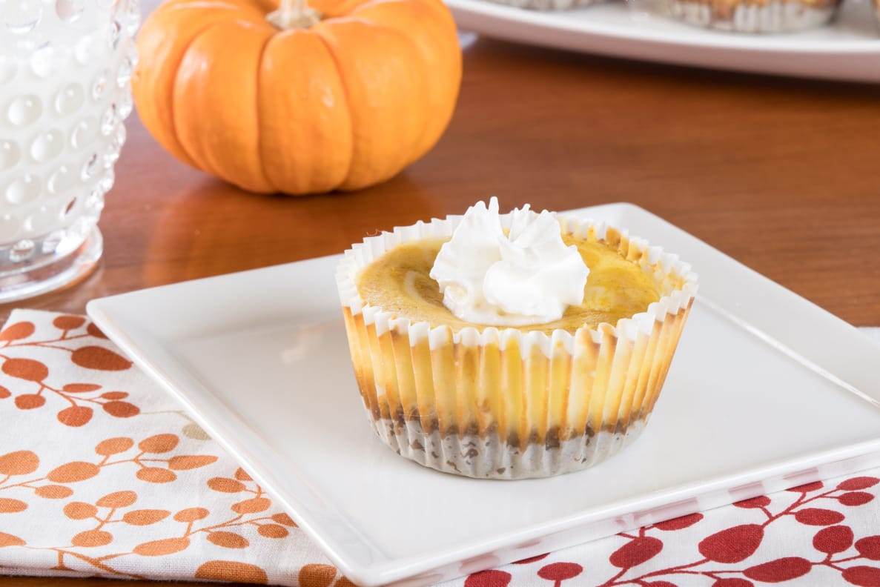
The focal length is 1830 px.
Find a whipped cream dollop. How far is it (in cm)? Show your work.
Position in the image: (509, 267)
Edges: (434, 262), (587, 275)
Size in the image = sqrt((587 - 434)^2 + (275 - 262)^2) = 154 px
True size: about 3.1 cm
Depth = focal length * true size / size in the image = 1830 * 3.1 / 154 = 36.8 cm
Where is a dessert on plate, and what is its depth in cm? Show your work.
Position in the image: (511, 338)
Edges: (351, 341), (680, 333)
Size in the image = sqrt((680 - 351)^2 + (341 - 333)^2) = 329 px
True size: about 6.6 cm
Depth = focal length * true size / size in the image = 1830 * 6.6 / 329 = 36.7 cm
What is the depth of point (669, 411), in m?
0.385
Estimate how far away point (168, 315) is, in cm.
42.4
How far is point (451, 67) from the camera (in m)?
0.524
